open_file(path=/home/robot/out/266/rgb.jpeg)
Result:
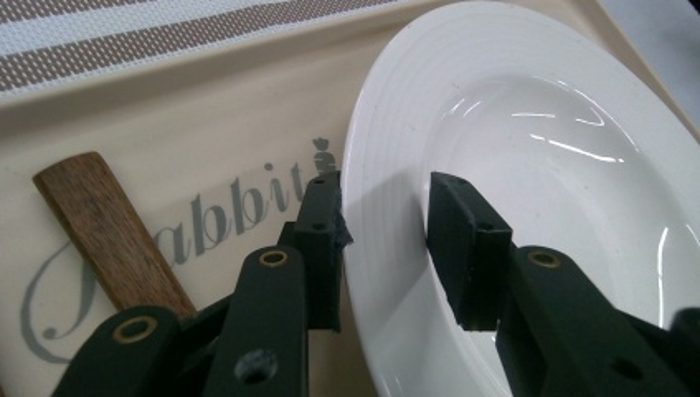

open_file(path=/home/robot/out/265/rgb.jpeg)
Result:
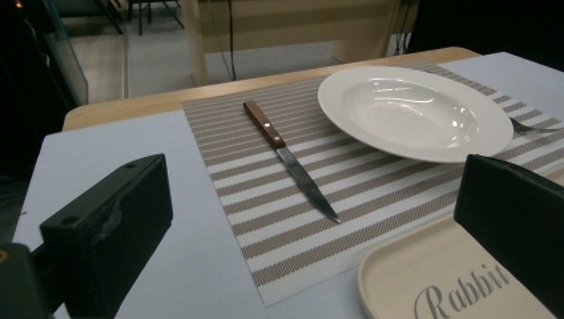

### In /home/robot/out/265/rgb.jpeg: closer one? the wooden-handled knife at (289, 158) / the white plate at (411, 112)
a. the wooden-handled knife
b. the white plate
a.

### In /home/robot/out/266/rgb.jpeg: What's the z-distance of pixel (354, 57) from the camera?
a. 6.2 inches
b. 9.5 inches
a.

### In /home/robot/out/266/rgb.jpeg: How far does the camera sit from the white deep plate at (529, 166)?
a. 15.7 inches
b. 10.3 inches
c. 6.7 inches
c.

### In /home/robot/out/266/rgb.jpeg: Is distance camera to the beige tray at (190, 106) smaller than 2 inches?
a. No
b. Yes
a.

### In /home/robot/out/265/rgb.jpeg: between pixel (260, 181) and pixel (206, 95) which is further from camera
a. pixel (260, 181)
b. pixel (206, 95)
b.

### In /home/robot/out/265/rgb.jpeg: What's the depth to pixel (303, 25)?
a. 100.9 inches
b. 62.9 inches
b.

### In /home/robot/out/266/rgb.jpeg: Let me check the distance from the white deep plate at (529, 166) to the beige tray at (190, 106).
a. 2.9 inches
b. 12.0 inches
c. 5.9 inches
c.

